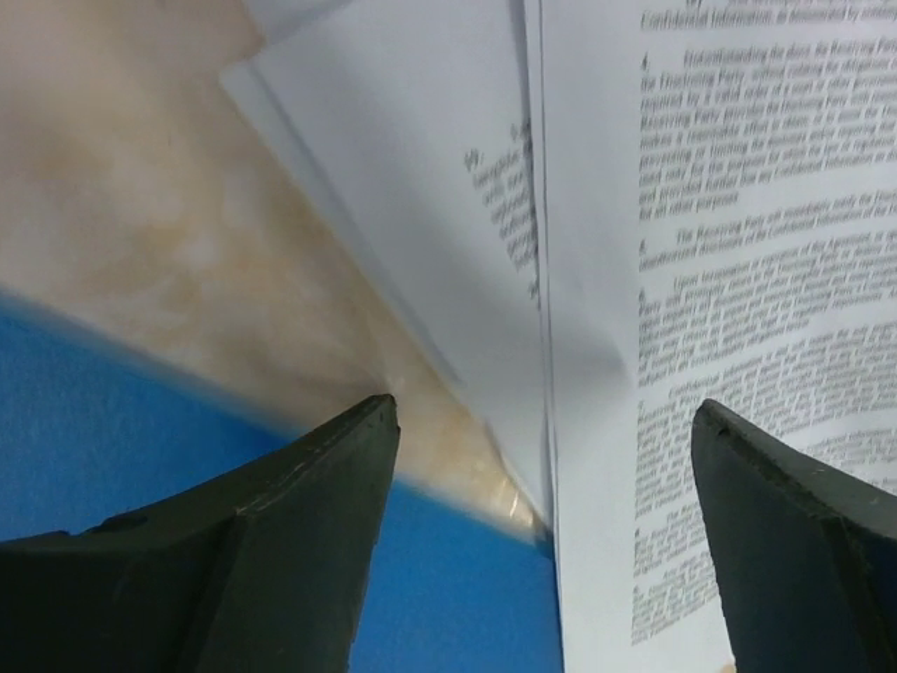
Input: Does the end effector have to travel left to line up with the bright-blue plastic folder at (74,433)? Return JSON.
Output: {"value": true}
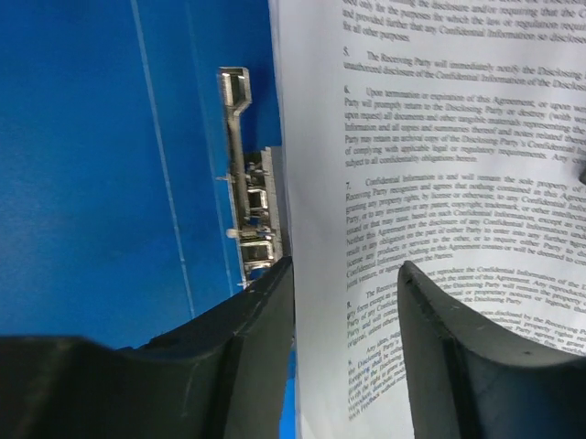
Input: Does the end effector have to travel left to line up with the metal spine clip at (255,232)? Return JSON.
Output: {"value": true}
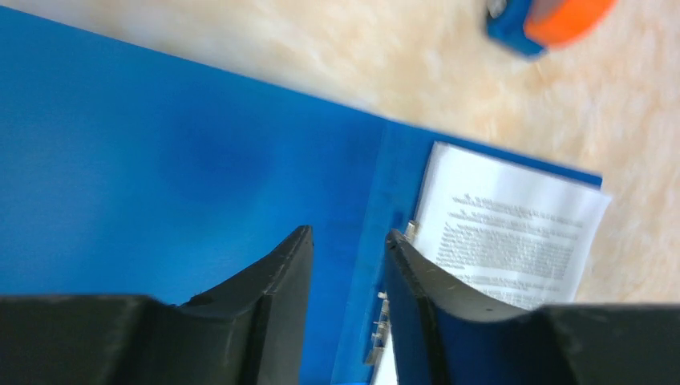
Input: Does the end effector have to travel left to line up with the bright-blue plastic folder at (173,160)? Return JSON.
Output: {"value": true}
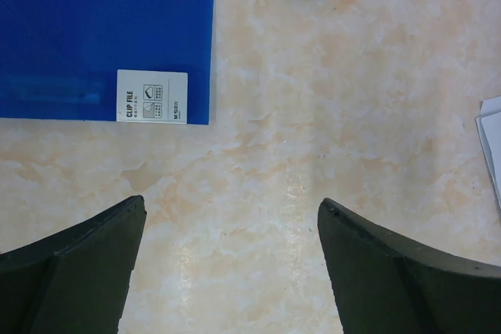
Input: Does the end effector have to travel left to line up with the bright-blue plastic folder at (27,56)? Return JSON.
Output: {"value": true}
